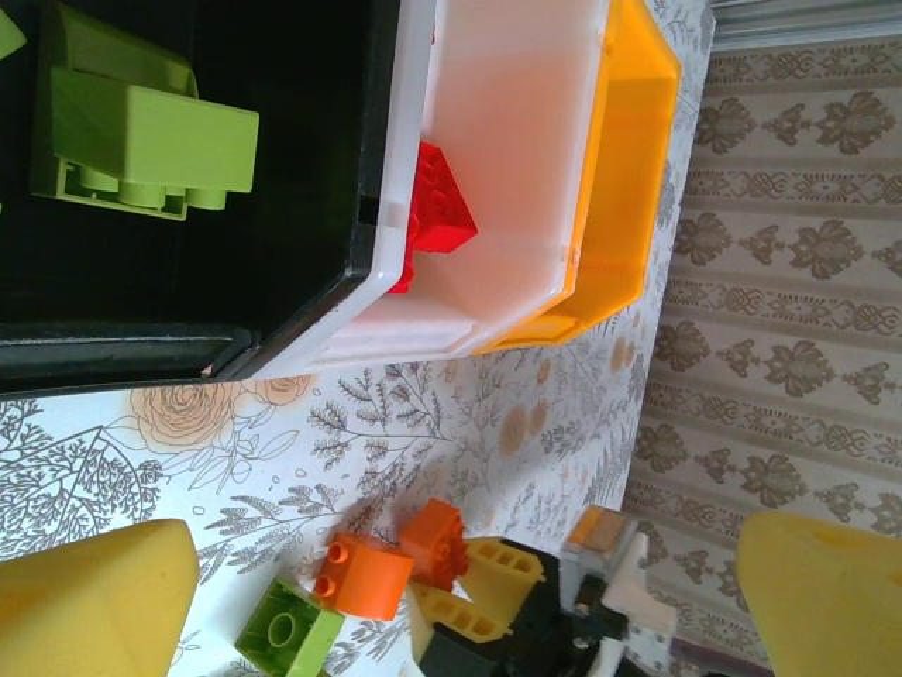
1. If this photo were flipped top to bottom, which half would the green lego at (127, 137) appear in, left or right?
Left
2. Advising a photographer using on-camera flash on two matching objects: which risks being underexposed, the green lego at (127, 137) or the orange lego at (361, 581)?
The orange lego
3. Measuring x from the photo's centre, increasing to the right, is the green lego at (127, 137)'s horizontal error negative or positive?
Negative
